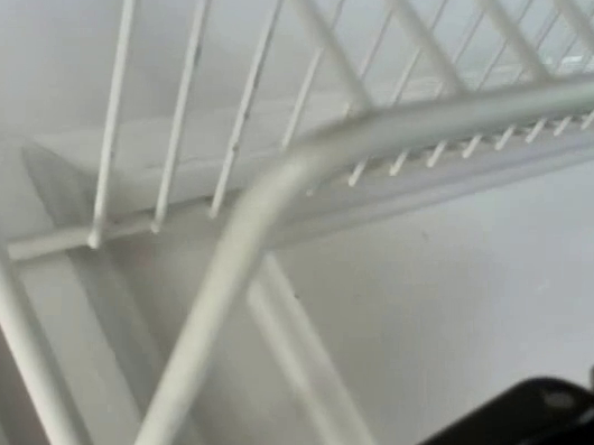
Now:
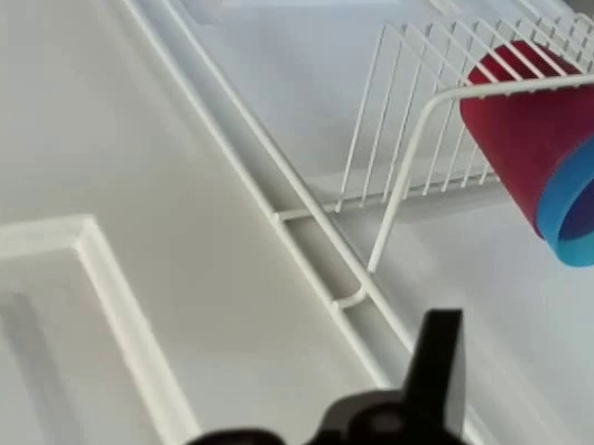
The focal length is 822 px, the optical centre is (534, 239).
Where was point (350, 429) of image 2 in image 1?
on the gripper
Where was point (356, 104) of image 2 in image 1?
out of view
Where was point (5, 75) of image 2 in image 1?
out of view
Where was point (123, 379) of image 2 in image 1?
out of view
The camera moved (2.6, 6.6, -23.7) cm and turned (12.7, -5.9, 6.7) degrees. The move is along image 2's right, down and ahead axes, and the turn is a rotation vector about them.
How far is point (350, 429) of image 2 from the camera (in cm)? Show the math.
Same point in image 1: it moves with the camera, so can't triangulate
Estimated depth: about 11.3 cm
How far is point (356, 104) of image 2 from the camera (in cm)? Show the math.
Same point in image 1: out of view, so can't triangulate
Estimated depth: about 51.4 cm
